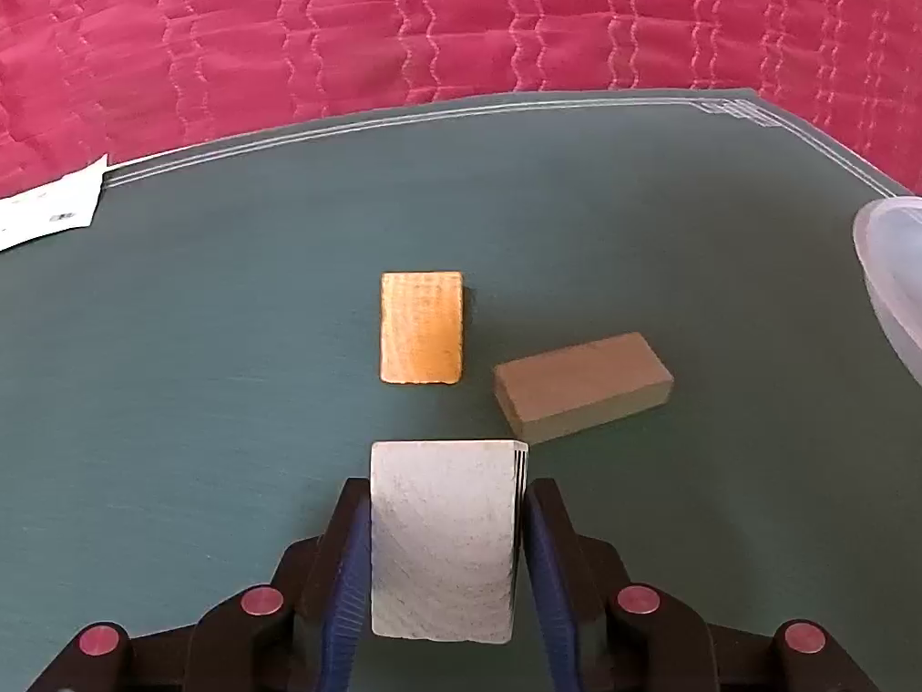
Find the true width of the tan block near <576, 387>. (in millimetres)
30

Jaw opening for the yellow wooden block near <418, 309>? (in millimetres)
30

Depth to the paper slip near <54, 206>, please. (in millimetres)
345

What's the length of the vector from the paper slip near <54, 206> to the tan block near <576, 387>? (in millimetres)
405

